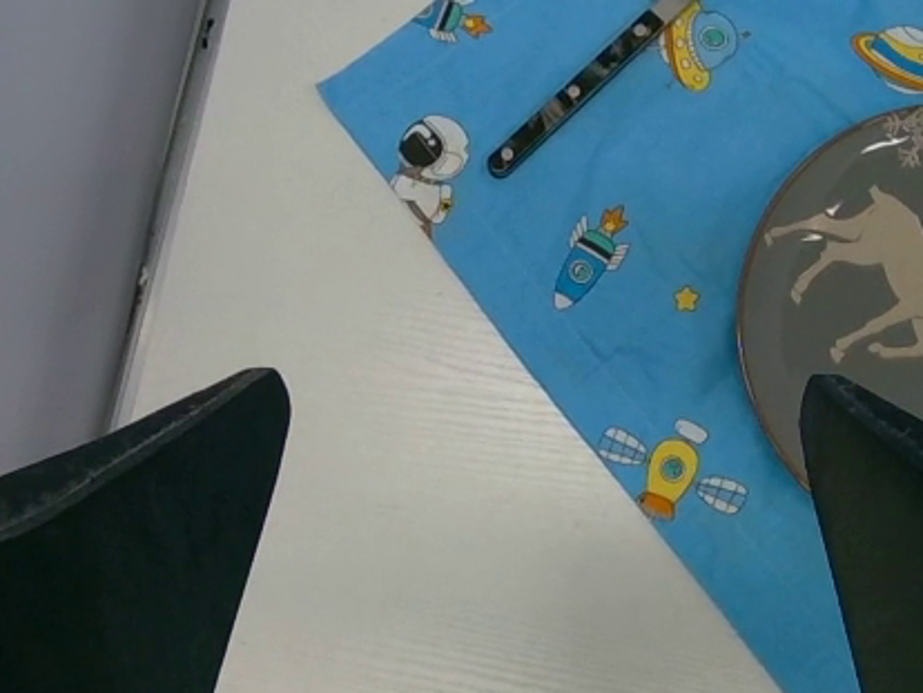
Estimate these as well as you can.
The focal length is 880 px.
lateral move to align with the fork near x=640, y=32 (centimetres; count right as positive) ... +3.7
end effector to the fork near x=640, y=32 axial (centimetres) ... 29.8
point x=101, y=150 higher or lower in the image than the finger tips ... higher
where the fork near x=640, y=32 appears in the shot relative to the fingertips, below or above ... above
